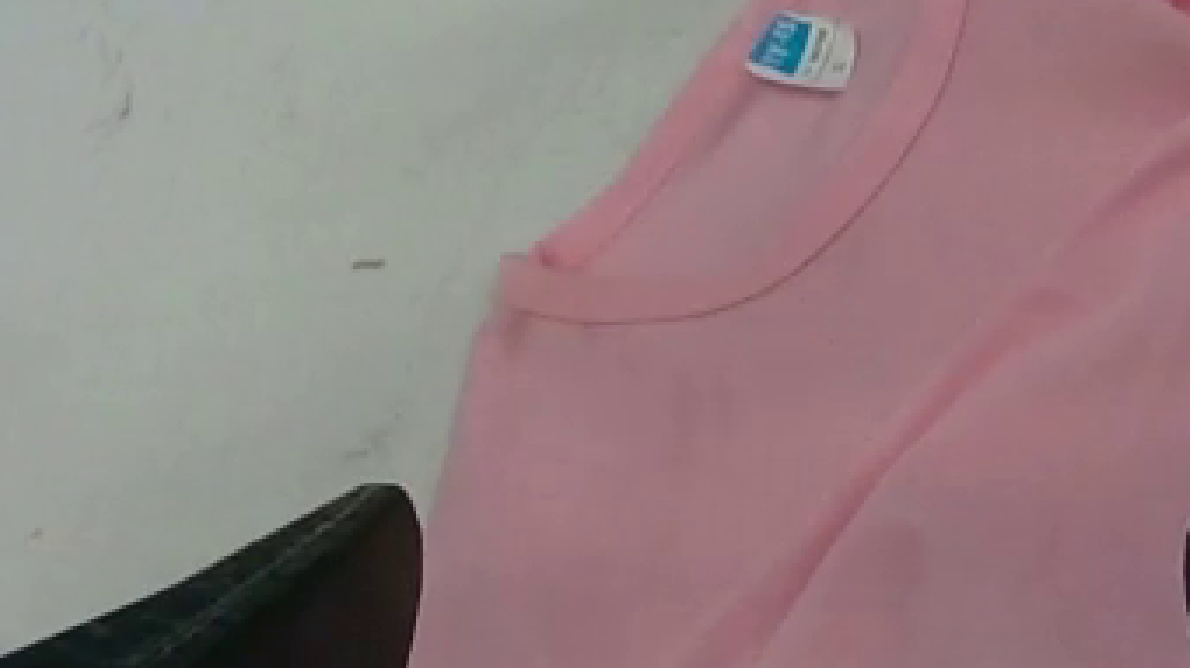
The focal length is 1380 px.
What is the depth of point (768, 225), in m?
0.376
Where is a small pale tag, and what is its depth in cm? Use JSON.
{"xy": [803, 50], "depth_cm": 39.6}
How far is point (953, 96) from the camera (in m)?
0.378
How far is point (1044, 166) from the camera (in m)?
0.363
